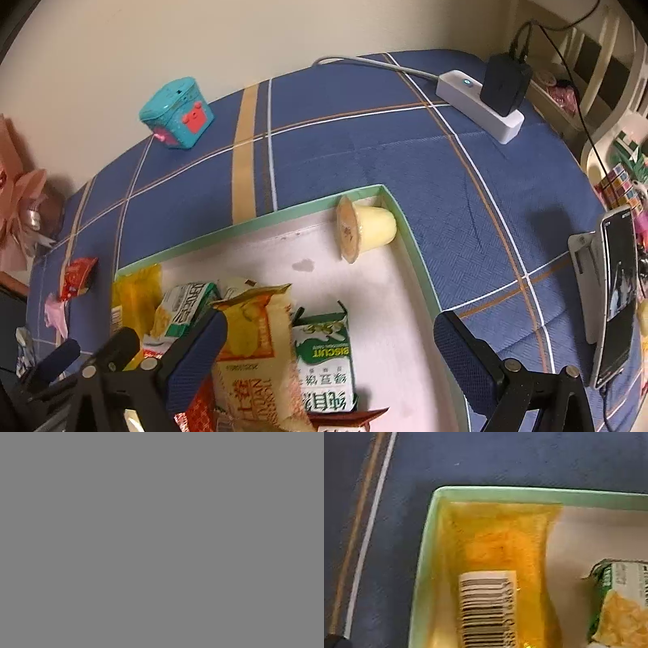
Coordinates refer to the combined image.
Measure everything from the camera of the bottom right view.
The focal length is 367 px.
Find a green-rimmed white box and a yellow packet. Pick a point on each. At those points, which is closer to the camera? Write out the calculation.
Green-rimmed white box: at (627, 498), depth ≈ 18.8 cm
Yellow packet: at (496, 590), depth ≈ 14.7 cm
Comparison: 14.7 < 18.8
Closer to the camera: yellow packet
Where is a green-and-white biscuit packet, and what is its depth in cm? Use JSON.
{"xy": [645, 608], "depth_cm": 15.1}
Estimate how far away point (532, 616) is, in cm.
14.4
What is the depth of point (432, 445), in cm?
23.0
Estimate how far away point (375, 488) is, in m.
0.22
